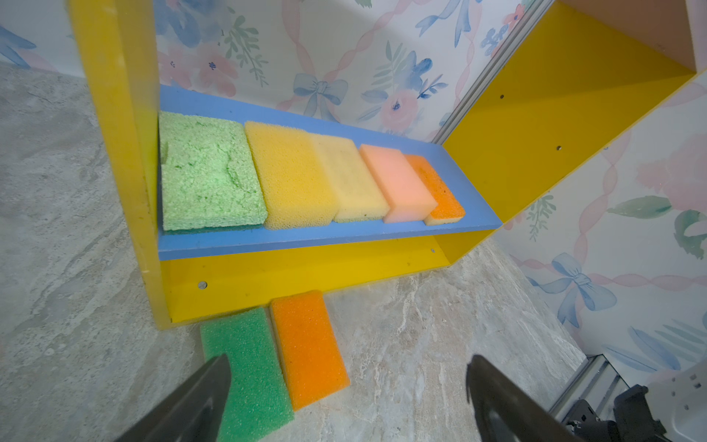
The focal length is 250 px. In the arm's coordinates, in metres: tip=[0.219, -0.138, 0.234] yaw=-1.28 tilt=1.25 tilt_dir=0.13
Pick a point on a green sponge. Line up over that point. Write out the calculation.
Green sponge: pixel (249, 367)
Spot straight below the gripper: (254, 432)
Error right in the picture ≈ -0.017 m
Error up in the picture ≈ 0.051 m
Picture right, in the arm's axes = (cos(yaw), sin(yaw)) = (cos(-1.28), sin(-1.28)) = (0.287, -0.958)
Picture up, in the arm's axes = (-sin(yaw), cos(yaw)) = (0.958, 0.287)
Move = error right × picture right + error up × picture up = -0.017 × (0.287, -0.958) + 0.051 × (0.958, 0.287) = (0.044, 0.031) m
Target = tip + move = (0.219, -0.138) + (0.044, 0.031) = (0.263, -0.107) m
Length of the move = √(0.044² + 0.031²) = 0.054 m
Lined up to begin with (within 0.02 m)? 0.054 ≥ 0.02, so no
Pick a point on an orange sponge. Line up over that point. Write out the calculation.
Orange sponge: pixel (306, 344)
Spot straight below the gripper: (254, 432)
Error right in the picture ≈ 0.042 m
Error up in the picture ≈ 0.080 m
Picture right, in the arm's axes = (cos(yaw), sin(yaw)) = (cos(-1.28), sin(-1.28)) = (0.287, -0.958)
Picture up, in the arm's axes = (-sin(yaw), cos(yaw)) = (0.958, 0.287)
Move = error right × picture right + error up × picture up = 0.042 × (0.287, -0.958) + 0.080 × (0.958, 0.287) = (0.089, -0.017) m
Target = tip + move = (0.219, -0.138) + (0.089, -0.017) = (0.308, -0.155) m
Length of the move = √(0.089² + (-0.017)²) = 0.091 m
Lined up to begin with (within 0.02 m)? 0.091 ≥ 0.02, so no
